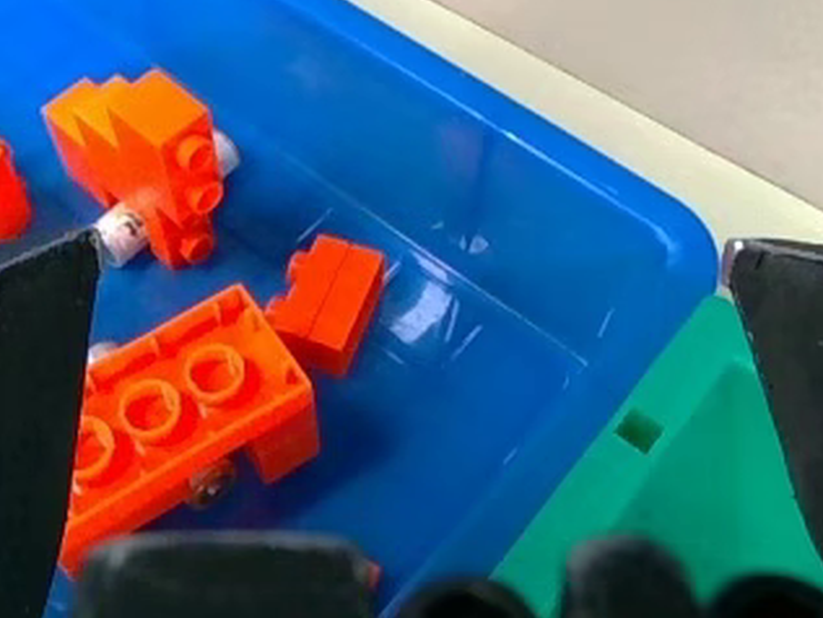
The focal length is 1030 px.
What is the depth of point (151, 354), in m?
0.20
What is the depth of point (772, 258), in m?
0.10
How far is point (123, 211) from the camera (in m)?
0.25
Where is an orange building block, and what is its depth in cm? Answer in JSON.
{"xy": [211, 385], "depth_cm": 20.0}
